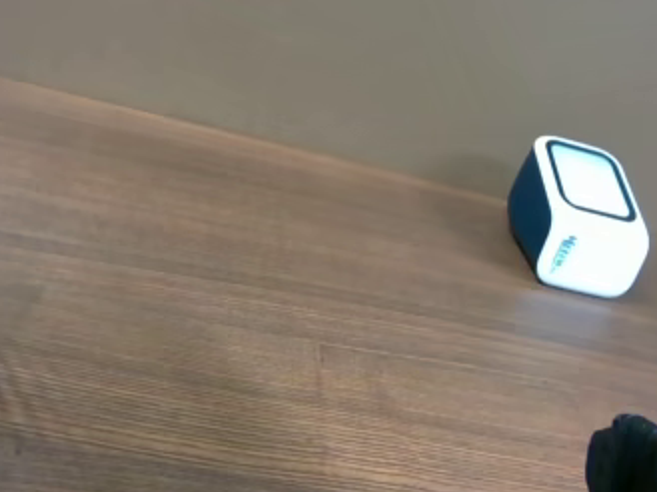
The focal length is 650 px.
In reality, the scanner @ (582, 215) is 12.2 centimeters wide.
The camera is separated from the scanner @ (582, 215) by 51.8 centimeters.
